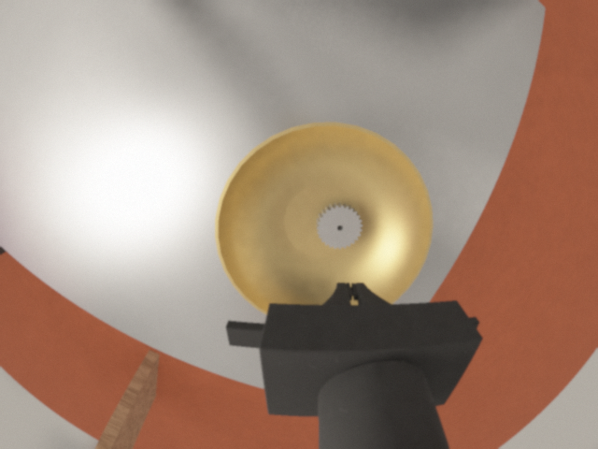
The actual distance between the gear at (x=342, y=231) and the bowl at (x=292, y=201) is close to 6 cm.
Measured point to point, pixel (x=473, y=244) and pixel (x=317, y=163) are 127 cm apart.
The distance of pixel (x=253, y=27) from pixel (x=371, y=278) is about 29 cm.
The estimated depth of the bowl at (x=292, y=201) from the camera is 27 cm.
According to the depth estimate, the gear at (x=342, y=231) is 26 cm from the camera.
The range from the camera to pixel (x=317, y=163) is 25 cm.
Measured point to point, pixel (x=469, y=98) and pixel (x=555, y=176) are 153 cm apart.
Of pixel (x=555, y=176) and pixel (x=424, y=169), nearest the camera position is pixel (x=424, y=169).
